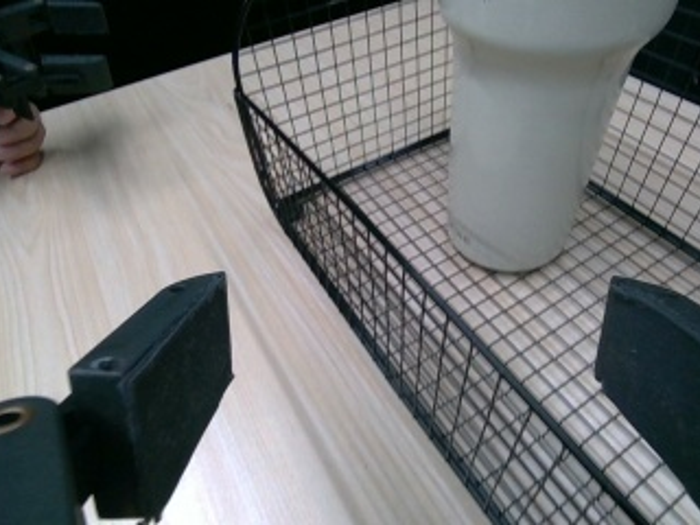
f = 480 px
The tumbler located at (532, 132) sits 215 mm from the camera.
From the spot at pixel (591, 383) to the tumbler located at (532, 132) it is 133 mm.
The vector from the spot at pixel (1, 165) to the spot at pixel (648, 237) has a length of 530 mm.
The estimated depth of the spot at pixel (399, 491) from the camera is 220 mm.
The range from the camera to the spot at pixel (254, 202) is 371 mm.
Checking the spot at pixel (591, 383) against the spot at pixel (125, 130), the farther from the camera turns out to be the spot at pixel (125, 130).
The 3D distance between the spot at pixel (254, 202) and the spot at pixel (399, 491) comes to 235 mm.
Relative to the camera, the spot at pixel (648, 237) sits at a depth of 307 mm.
